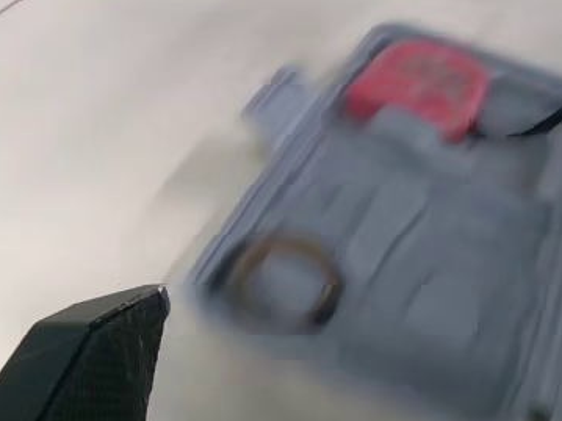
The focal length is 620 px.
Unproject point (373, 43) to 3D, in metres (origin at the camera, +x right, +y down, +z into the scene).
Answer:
(0.047, -0.084, 0.316)

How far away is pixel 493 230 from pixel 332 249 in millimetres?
68

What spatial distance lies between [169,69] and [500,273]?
189mm

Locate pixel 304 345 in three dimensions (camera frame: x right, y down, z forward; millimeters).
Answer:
(8, 45, 202)

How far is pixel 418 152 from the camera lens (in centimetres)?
26.8

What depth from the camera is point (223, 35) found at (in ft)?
1.114

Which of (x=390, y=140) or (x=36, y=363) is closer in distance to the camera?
(x=36, y=363)

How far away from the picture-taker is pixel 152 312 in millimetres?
94

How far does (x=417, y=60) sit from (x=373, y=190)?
0.280 feet

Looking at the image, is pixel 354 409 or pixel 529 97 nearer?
pixel 354 409

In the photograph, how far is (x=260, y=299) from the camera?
8.51 inches

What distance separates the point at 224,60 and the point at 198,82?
0.074ft

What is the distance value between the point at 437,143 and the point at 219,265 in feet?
0.375

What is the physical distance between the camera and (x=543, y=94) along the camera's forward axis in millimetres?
298

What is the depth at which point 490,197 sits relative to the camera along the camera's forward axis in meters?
0.256

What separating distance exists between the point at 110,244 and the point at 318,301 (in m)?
0.085

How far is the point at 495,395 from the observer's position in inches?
7.73

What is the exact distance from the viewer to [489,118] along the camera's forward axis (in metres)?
0.290

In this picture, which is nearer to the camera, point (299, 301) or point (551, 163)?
point (299, 301)

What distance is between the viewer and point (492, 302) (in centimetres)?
22.3

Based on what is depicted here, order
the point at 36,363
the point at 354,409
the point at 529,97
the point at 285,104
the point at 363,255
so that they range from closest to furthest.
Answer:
1. the point at 36,363
2. the point at 354,409
3. the point at 363,255
4. the point at 285,104
5. the point at 529,97

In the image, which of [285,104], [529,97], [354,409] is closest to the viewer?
[354,409]

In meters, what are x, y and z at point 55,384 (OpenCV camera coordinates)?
(-0.024, 0.018, 0.065)
